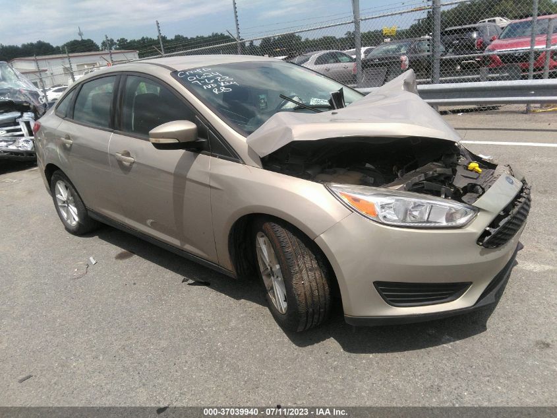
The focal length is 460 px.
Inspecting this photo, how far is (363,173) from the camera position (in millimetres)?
2750

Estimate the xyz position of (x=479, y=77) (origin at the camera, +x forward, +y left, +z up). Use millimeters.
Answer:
(9320, -4074, 2658)

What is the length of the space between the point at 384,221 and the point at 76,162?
300 centimetres

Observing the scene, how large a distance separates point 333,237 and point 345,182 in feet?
1.41

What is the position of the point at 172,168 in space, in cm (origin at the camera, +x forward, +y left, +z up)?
(311, 72, 28)

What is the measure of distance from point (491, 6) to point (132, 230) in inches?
349

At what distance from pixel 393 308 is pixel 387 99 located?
159cm

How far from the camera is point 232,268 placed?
2.98 metres

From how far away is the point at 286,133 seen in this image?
8.31ft

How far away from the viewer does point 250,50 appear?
11164 millimetres

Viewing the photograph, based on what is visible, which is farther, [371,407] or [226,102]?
[226,102]

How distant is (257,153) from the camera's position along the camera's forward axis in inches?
105

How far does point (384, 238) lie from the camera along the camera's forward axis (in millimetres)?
2236

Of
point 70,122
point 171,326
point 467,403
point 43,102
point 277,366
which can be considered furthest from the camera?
point 43,102

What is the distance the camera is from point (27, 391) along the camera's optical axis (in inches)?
101

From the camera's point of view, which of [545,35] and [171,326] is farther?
[545,35]

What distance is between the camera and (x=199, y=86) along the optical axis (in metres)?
3.19

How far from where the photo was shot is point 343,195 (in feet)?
7.71

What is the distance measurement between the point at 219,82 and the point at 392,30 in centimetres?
646

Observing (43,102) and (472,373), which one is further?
(43,102)

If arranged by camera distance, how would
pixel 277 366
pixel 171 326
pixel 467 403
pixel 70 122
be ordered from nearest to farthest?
pixel 467 403
pixel 277 366
pixel 171 326
pixel 70 122

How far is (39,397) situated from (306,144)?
2.02 metres

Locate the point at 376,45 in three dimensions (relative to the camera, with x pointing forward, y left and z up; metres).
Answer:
(9.53, -2.02, 3.37)
